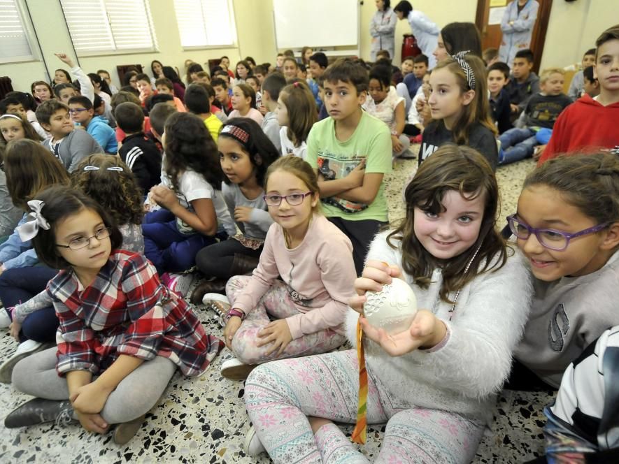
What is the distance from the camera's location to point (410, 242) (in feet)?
3.37

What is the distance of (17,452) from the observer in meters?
1.18

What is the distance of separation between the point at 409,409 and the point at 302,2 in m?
9.83

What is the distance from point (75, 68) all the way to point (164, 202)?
403 centimetres

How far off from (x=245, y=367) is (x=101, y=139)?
285 cm

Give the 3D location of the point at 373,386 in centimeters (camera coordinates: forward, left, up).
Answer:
(109, -20, -48)

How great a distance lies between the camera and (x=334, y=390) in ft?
3.53

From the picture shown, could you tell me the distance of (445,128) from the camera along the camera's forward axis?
6.16 ft

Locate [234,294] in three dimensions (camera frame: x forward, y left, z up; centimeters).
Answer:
(164, 35, -29)

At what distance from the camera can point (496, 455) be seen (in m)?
1.07

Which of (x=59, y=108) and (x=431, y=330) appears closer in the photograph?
(x=431, y=330)

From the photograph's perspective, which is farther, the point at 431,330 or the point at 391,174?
the point at 391,174

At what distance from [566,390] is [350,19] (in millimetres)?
9240

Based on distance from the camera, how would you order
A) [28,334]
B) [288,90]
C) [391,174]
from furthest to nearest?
[391,174] → [288,90] → [28,334]

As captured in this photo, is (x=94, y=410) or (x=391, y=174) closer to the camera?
(x=94, y=410)

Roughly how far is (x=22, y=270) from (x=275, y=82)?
8.22 feet

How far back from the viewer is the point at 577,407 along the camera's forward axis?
2.34ft

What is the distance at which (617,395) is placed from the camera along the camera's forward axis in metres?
0.63

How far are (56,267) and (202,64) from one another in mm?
8791

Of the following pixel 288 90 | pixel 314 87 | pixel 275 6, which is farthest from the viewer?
pixel 275 6

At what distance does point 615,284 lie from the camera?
0.83 metres

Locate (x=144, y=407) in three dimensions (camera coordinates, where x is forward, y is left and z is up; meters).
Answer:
(1.18, 0.56, -0.59)

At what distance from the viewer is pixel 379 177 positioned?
1815 mm
